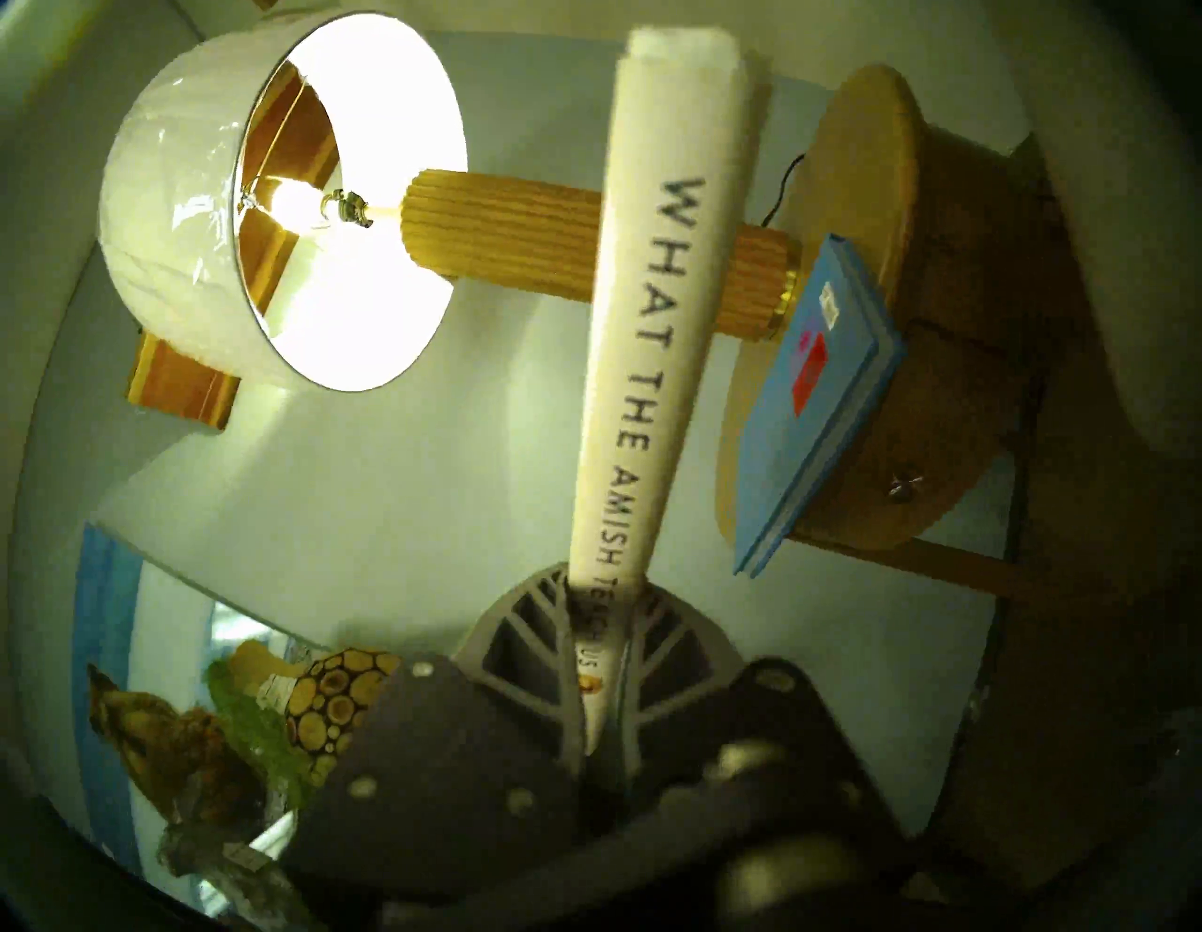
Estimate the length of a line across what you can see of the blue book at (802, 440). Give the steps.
True size: about 20.8 cm
Edges: (747, 570), (872, 277)
Size in pixels = sqrt((872 - 747)^2 + (570 - 277)^2) = 319 px
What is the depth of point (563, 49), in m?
0.995
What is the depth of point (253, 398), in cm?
88.0
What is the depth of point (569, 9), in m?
0.915
